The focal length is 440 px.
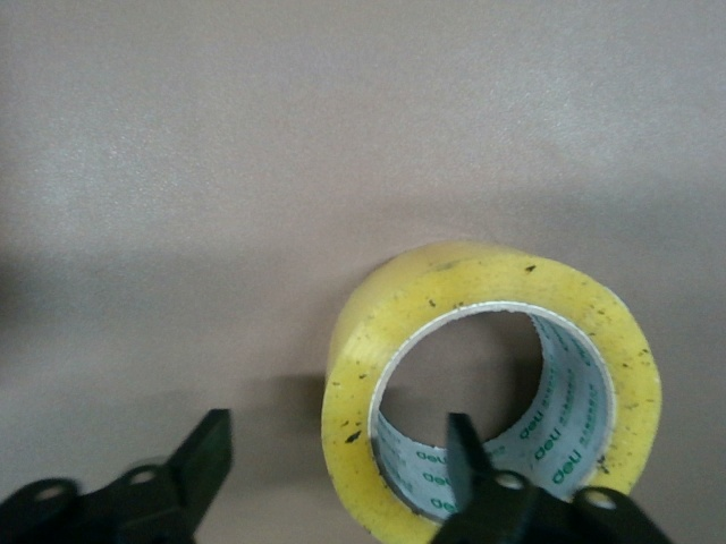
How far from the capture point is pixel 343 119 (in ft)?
0.542

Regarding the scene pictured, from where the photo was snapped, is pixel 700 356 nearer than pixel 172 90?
No

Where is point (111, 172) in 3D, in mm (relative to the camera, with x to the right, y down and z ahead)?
(-96, -39, 164)

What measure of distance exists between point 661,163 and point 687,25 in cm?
5.1

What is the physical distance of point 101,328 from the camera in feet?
0.571

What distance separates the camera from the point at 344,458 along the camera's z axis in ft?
0.443

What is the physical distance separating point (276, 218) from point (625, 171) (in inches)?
5.49

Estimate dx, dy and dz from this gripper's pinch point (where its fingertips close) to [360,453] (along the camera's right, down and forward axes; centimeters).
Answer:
(0.8, -0.8, -2.9)

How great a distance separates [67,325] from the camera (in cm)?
17.3

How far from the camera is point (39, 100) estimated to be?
0.159m

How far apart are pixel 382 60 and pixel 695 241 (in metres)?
0.147

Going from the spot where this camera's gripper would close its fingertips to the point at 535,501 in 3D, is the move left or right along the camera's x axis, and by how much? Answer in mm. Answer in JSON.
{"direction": "right", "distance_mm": 51}

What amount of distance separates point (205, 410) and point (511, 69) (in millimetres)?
182

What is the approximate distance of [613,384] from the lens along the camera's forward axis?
140 mm

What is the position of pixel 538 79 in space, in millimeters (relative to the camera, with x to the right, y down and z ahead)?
(65, -75, 166)

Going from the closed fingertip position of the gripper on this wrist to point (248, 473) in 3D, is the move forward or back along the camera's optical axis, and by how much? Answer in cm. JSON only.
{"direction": "forward", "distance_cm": 2.4}

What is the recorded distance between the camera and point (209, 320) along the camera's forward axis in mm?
176

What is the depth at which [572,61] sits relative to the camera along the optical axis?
166 millimetres

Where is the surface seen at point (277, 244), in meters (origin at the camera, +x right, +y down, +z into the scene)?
(-0.035, -0.013, 0.172)

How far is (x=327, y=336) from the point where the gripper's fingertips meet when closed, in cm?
4.1

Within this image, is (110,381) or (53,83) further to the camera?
(110,381)

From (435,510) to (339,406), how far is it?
55mm

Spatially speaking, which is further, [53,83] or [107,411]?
[107,411]

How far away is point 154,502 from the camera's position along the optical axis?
4.00 inches

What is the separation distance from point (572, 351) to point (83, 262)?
186 millimetres
